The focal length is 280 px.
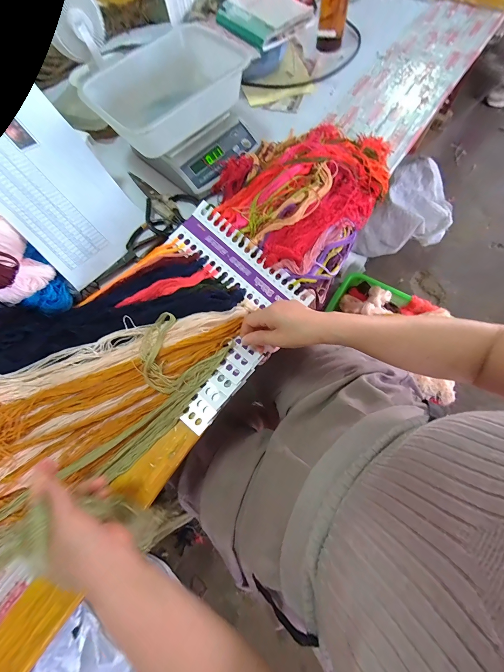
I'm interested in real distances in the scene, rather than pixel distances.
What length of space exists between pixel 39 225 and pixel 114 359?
0.261 meters

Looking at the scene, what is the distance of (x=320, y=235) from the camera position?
1.587 ft

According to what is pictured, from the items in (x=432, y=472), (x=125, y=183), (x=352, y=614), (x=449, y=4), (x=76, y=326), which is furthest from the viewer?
(x=449, y=4)

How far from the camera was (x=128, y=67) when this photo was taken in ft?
1.686

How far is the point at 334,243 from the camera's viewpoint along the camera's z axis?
0.489m

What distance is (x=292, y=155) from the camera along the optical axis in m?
0.512

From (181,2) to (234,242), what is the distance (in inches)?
25.82

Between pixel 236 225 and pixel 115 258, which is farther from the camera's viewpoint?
pixel 115 258

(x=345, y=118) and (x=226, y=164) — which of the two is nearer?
(x=226, y=164)

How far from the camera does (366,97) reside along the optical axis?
0.637m

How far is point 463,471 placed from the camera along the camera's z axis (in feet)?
0.725

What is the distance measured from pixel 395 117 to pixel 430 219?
1.517ft

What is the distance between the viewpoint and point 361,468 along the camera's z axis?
339 millimetres

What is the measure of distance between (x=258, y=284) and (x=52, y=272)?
0.337 meters

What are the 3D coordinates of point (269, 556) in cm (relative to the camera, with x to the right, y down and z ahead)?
(2.5, 30.9, 38.8)

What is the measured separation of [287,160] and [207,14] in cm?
51.2

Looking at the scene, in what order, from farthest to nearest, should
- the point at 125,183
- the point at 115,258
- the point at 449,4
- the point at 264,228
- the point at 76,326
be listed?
the point at 449,4
the point at 125,183
the point at 115,258
the point at 264,228
the point at 76,326

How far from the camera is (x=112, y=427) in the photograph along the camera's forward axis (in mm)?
411

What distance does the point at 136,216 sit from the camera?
555 millimetres

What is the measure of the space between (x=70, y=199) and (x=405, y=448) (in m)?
0.630

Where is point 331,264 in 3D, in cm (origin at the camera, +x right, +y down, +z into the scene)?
(14.0, -12.7, 48.8)

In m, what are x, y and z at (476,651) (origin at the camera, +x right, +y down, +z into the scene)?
(0.117, 0.165, 0.145)
